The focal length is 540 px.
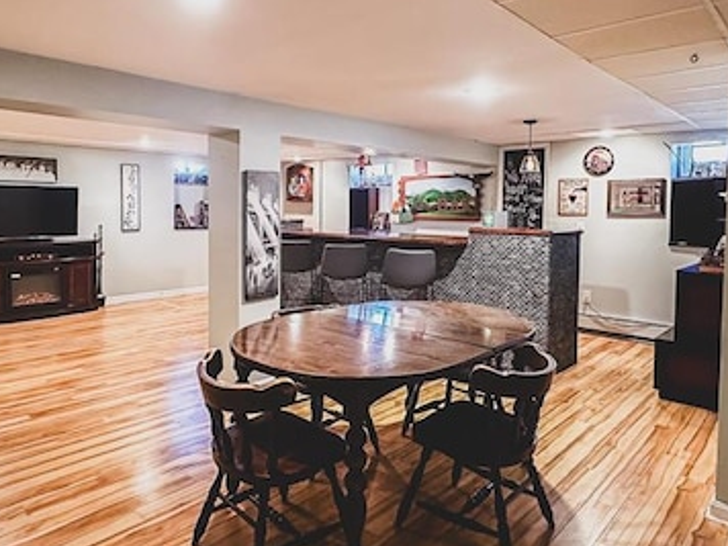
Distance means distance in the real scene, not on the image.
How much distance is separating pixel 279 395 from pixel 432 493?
1.28 meters

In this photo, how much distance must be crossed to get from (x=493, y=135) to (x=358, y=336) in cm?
438

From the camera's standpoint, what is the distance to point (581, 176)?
22.5ft

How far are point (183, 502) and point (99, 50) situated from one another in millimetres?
2399

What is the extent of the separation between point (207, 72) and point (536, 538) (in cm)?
306

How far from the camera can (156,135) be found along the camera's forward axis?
21.1 ft

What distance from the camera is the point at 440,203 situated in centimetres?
809

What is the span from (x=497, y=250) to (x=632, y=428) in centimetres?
175

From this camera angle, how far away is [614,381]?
15.9 ft

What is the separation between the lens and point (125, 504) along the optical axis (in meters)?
2.69

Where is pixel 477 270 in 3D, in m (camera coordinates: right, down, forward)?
(1.02, -0.04, 5.05)

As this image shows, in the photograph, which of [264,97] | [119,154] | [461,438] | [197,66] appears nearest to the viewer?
[461,438]

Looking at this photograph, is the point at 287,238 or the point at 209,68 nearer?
the point at 209,68

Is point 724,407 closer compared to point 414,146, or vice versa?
point 724,407

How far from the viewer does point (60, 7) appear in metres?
2.10

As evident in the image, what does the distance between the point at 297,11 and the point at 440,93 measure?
1939 millimetres

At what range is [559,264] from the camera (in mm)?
4834

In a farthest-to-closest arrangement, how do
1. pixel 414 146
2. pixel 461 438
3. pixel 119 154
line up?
pixel 119 154 → pixel 414 146 → pixel 461 438

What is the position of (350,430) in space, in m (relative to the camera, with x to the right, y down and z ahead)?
(-0.07, 0.62, 2.22)

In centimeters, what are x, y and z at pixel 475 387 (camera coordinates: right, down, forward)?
(47, 48, 242)

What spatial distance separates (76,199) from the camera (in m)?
7.17

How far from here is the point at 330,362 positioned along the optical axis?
2327 millimetres

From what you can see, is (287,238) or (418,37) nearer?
(418,37)
